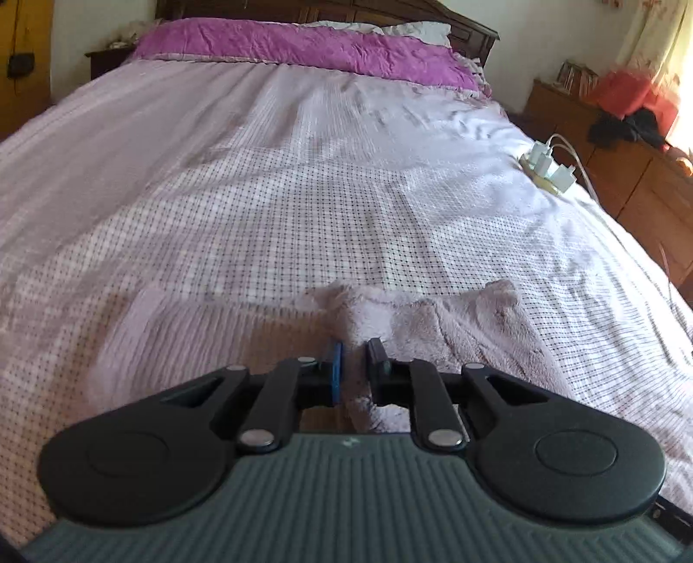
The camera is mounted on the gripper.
In this image, which is closer: point (x=297, y=242) or point (x=408, y=80)?
Point (x=297, y=242)
From this vantage point, how far off is point (x=163, y=99)?
567 mm
Estimate depth: point (x=424, y=317).
200 mm
I'd like to know the distance between point (x=424, y=317) and point (x=297, y=242).
140 mm
